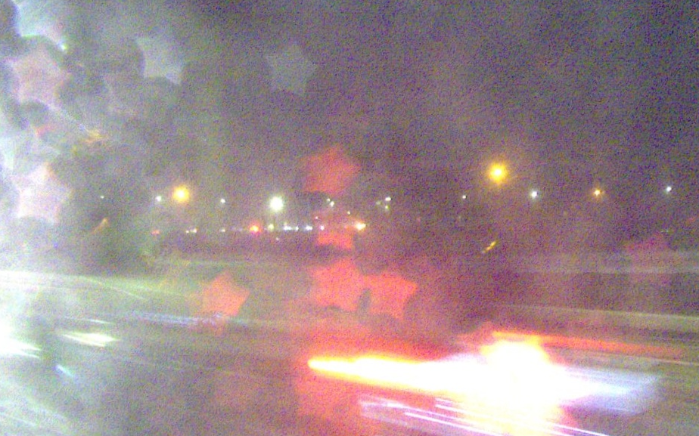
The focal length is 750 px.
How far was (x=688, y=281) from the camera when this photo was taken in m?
9.75

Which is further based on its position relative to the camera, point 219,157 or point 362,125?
point 362,125

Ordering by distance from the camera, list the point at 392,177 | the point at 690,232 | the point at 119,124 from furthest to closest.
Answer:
1. the point at 392,177
2. the point at 690,232
3. the point at 119,124

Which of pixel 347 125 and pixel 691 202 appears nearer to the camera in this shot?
pixel 691 202

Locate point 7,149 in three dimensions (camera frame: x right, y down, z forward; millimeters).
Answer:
(-13266, -2567, 29990)

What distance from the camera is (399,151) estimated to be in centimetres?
2138

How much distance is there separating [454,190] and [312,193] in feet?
14.1

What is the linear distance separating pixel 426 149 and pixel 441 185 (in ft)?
3.80

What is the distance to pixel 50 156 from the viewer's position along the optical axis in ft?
102

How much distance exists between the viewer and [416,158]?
20.8 meters

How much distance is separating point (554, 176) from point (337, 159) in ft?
36.6

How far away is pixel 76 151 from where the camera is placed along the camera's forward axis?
30969 mm

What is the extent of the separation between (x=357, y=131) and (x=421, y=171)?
2652 millimetres

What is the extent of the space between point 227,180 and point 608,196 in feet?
17.3

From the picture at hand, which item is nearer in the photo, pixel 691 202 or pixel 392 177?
pixel 691 202

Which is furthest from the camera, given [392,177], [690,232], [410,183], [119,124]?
[392,177]

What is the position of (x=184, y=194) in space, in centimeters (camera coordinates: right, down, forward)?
(-594, -82, 2758)

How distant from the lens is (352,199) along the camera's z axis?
20358mm

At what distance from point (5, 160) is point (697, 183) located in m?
25.8

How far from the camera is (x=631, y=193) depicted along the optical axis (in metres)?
10.4

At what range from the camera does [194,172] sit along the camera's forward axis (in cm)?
1048

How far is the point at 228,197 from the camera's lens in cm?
1040

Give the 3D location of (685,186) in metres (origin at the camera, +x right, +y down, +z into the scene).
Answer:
(4.71, -0.44, 10.35)
